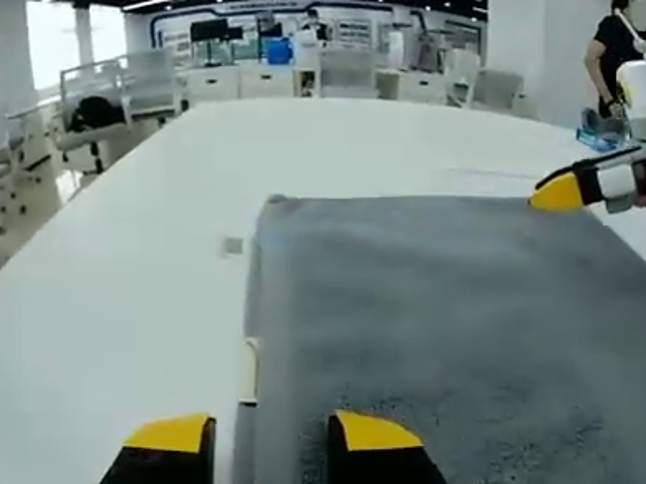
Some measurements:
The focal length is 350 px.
What's the distance between the white table @ (100,285) and the grey towel @ (481,335)? Answer: Approximately 23.6 cm
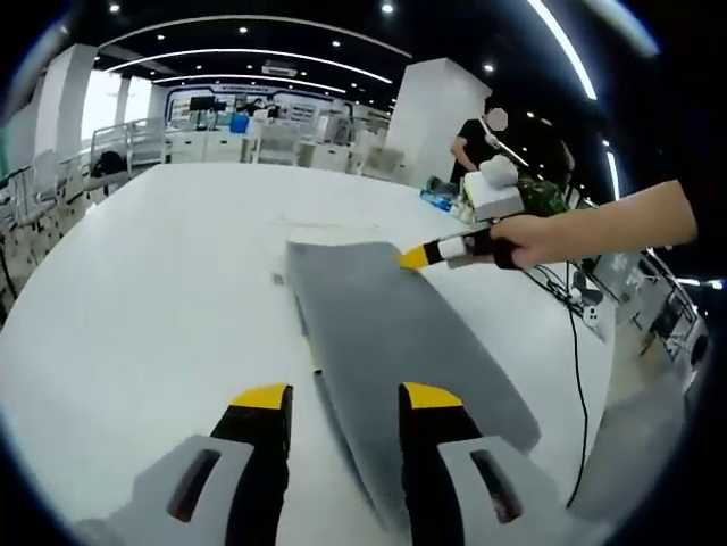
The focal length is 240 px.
What's the distance between the grey towel @ (398,341) and point (277,249)? Answer: Approximately 22.1 cm
